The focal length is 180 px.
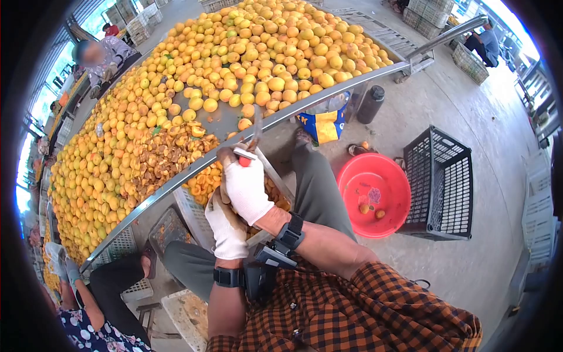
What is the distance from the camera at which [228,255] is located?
26.8cm

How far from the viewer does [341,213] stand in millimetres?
432

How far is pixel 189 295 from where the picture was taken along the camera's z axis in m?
0.690

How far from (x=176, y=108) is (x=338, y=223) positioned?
0.627 metres

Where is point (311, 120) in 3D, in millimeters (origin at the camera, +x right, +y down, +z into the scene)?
(87, -249, 776)

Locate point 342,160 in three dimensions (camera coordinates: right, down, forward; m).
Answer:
(0.261, -0.079, 0.910)

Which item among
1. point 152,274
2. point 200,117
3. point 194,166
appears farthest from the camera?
point 152,274

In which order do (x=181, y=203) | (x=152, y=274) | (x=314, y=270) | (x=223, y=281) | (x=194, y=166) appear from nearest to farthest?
1. (x=223, y=281)
2. (x=314, y=270)
3. (x=194, y=166)
4. (x=181, y=203)
5. (x=152, y=274)

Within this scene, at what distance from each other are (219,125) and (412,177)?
903 millimetres

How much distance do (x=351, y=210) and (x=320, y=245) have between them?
626 millimetres

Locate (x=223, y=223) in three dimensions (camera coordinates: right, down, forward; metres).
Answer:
(-0.113, 0.079, 0.275)

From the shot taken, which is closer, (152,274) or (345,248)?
(345,248)

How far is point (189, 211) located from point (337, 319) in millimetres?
602

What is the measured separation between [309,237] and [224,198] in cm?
15.2

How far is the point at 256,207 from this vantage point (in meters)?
0.253

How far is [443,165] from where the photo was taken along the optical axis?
863 mm

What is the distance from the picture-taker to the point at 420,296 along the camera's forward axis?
0.128m

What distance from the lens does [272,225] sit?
0.262 m

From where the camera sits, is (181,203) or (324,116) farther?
(324,116)

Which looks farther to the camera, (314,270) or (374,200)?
(374,200)

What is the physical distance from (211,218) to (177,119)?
0.386m

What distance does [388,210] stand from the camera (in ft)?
2.645

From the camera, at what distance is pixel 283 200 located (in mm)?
689
